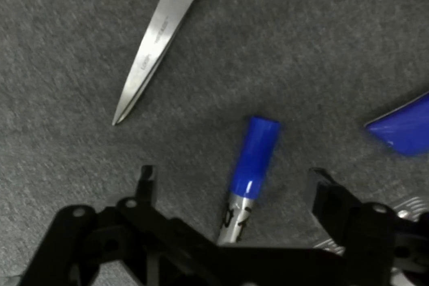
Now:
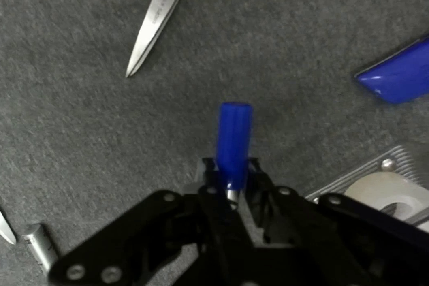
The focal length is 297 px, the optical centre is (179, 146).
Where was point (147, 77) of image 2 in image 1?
[135, 125]
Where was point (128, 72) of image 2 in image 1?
[115, 120]
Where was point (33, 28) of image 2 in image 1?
[12, 73]
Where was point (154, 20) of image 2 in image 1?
[143, 66]
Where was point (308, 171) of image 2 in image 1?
[312, 223]
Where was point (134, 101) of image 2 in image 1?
[122, 149]
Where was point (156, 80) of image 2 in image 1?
[146, 127]
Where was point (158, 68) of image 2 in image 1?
[147, 115]
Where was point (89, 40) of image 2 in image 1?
[72, 85]
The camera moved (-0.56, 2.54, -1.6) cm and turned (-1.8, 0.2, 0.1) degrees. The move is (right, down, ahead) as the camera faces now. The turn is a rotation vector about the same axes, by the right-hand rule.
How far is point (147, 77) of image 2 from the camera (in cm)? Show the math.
Same point in image 1: (135, 125)
Lens distortion: small
Without the rotation = (135, 125) rotated by (1.8, -0.2, -0.1) degrees = (134, 116)
Disparity in y = 116 - 77 = 39 px
Pixels from centre = 116 - 146 = -30 px
Depth = (focal length * move down - pixels from centre * move ahead) / disparity = (297 * 2.54 - (-30) * (-1.6)) / 39 = (754.38 - 48) / 39 = 706.38 / 39 = 18.1 cm
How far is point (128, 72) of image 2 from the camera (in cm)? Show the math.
Same point in image 1: (115, 120)
Lens distortion: small
Without the rotation = (115, 120) rotated by (1.8, -0.2, -0.1) degrees = (114, 111)
Disparity in y = 111 - 72 = 39 px
Pixels from centre = 111 - 146 = -35 px
Depth = (focal length * move down - pixels from centre * move ahead) / disparity = (297 * 2.54 - (-35) * (-1.6)) / 39 = (754.38 - 56) / 39 = 698.38 / 39 = 17.9 cm
